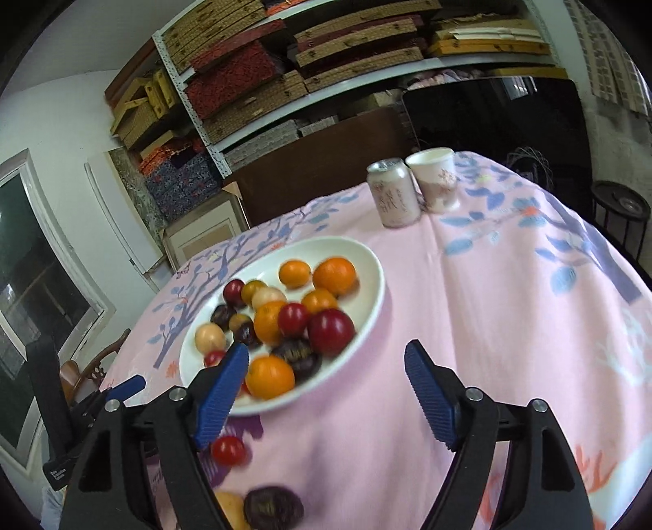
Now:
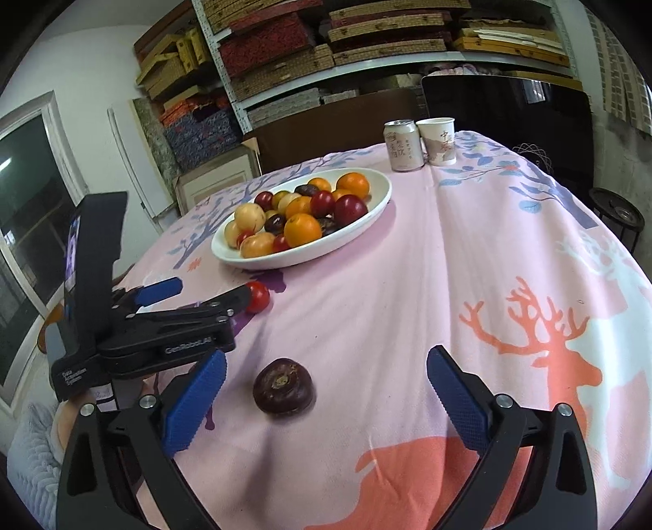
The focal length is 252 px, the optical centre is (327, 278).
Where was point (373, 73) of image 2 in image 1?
[349, 95]
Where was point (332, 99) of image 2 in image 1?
[310, 130]
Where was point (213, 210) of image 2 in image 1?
[191, 284]
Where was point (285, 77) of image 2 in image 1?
[258, 112]
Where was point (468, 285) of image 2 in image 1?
hidden
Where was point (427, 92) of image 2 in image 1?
[410, 108]
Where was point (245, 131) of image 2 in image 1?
[224, 176]
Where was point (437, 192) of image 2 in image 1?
[444, 265]
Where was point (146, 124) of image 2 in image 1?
[125, 176]
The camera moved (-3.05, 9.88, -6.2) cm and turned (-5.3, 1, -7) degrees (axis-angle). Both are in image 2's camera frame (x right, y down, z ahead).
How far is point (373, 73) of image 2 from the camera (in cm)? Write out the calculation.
In image 1: (349, 95)
Lens distortion: too large to triangulate
Depth ≈ 93.8 cm
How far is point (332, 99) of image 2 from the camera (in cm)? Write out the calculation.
In image 1: (310, 130)
Lens distortion: too large to triangulate
Depth ≈ 100.4 cm
